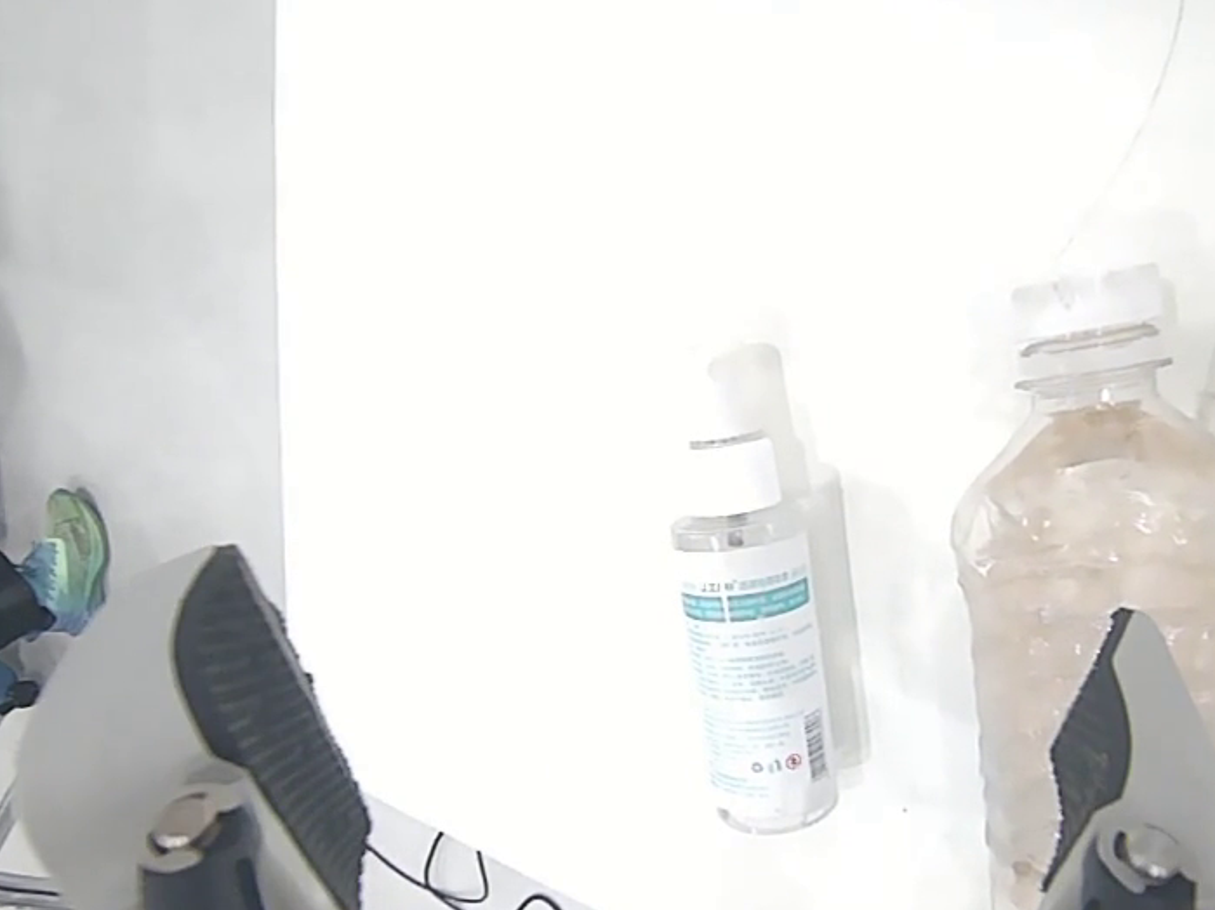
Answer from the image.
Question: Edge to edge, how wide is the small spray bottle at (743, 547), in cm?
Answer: Approximately 3.6cm

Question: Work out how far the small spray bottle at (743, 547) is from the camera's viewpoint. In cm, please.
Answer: Approximately 22.9cm

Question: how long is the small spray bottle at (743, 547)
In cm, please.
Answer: Approximately 13.3cm

